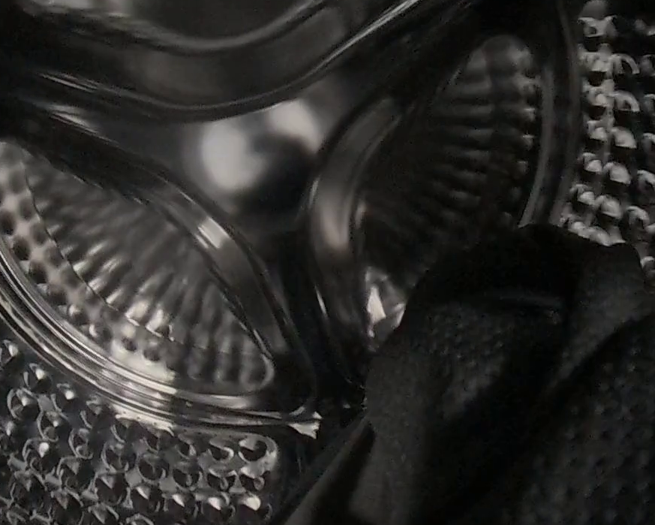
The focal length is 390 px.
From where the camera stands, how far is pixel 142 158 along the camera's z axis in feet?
0.760

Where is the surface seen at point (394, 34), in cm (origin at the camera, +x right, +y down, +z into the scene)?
(3.8, -14.6, 22.2)

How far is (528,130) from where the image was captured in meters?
0.299

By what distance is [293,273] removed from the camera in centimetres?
28.3

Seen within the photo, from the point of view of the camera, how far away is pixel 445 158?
0.290 m

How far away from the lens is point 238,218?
0.833 feet

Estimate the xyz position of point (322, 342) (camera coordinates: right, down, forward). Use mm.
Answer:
(-5, 65, 323)

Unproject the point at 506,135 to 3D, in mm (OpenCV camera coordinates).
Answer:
(152, -107, 298)

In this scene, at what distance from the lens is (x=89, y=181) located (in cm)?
24.4

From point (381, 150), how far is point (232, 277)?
135 mm

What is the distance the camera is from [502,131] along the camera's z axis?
29.5 centimetres

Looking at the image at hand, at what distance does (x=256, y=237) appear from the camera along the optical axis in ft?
0.874

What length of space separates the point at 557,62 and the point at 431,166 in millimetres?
140

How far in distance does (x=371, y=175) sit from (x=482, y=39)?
0.134 metres

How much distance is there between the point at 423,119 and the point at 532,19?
0.401ft

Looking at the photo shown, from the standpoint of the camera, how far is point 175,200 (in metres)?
0.239
